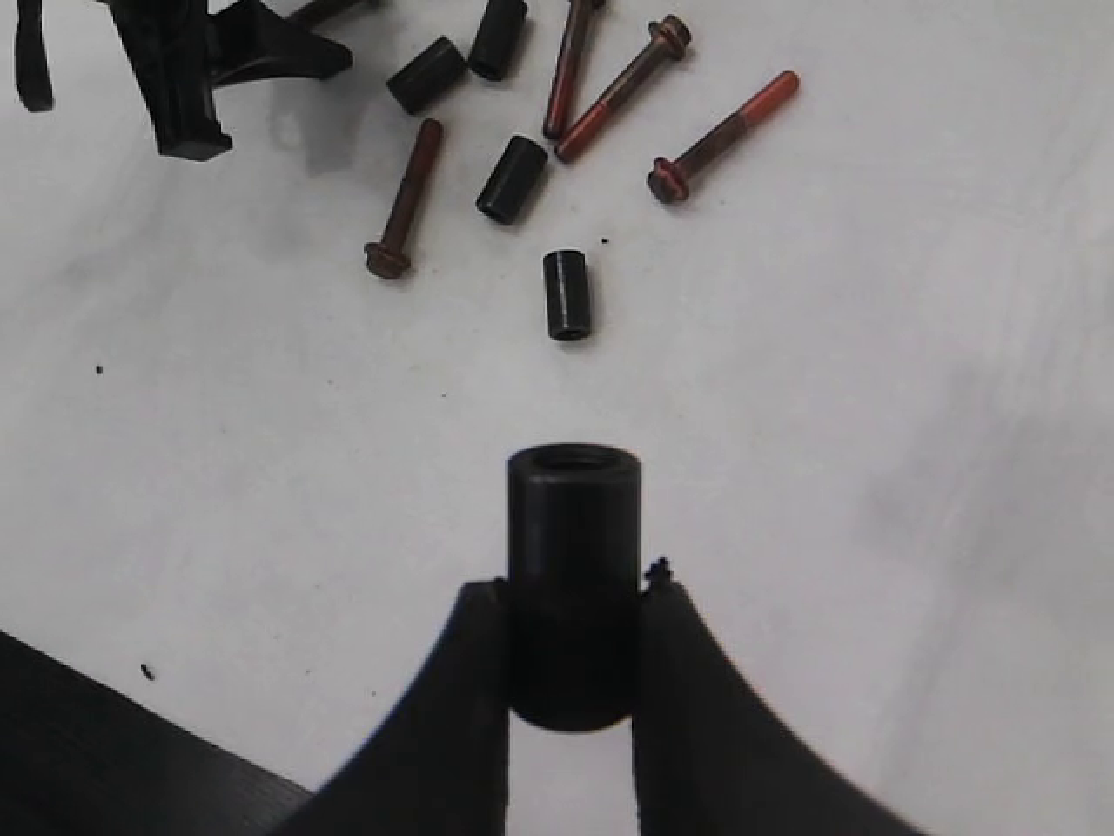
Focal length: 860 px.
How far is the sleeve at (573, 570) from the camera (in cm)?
10.8
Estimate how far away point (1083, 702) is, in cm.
29.5
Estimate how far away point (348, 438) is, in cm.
36.9
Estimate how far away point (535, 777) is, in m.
0.324
